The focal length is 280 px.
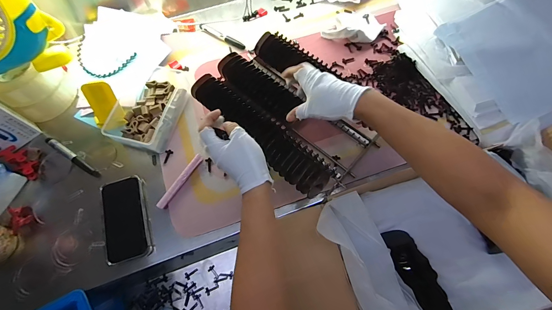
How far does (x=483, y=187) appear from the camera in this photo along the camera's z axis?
1.028ft

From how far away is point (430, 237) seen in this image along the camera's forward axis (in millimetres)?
535

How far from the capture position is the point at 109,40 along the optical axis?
26.04 inches

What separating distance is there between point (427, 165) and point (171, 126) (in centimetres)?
47.5

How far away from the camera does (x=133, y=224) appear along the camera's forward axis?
55.3cm

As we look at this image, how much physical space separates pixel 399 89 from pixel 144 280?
70.8cm

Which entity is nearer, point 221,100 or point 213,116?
point 213,116

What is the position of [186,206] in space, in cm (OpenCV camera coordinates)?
(-17.1, 9.8, 52.6)

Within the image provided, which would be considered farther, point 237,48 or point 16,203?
point 237,48

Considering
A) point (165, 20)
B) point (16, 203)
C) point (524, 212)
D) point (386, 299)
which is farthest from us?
point (165, 20)

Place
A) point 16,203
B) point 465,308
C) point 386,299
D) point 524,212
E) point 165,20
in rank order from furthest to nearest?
1. point 165,20
2. point 16,203
3. point 465,308
4. point 386,299
5. point 524,212

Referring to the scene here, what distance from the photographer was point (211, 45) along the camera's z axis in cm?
68.5

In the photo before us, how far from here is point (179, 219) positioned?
20.49 inches

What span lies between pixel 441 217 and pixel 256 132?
38.4cm

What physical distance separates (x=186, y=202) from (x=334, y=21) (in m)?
0.570

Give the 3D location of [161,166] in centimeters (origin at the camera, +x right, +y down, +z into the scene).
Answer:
(-23.1, 2.3, 55.9)

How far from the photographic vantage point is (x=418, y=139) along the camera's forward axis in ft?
1.175

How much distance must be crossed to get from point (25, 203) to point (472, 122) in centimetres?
92.5

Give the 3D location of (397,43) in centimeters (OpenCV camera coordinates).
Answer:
(29.9, -27.6, 68.3)

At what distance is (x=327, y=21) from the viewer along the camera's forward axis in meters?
0.718

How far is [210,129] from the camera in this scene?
400 millimetres

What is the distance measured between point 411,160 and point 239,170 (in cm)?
23.7
